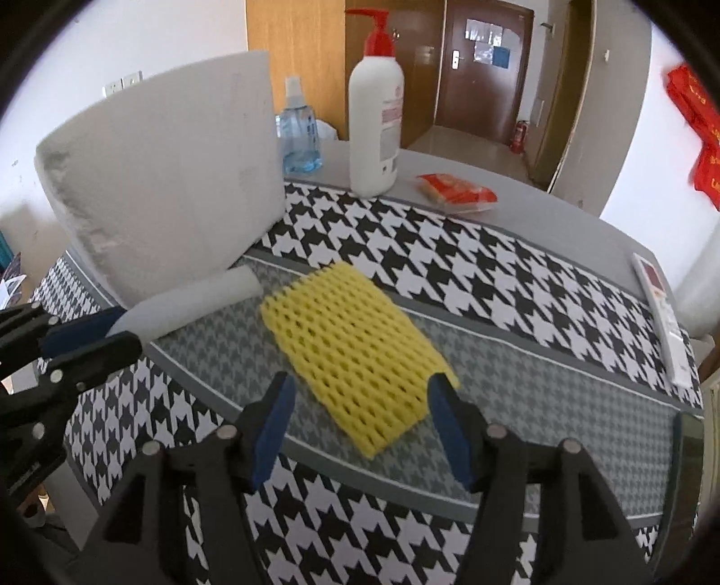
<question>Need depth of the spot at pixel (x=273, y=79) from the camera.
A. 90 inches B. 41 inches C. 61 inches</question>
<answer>B</answer>
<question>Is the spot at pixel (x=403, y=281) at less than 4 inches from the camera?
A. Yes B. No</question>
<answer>B</answer>
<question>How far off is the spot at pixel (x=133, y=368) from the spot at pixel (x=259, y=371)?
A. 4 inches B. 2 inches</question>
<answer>A</answer>
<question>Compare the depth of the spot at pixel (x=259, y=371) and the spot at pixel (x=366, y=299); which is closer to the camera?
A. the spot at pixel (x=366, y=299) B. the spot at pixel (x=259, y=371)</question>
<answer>B</answer>
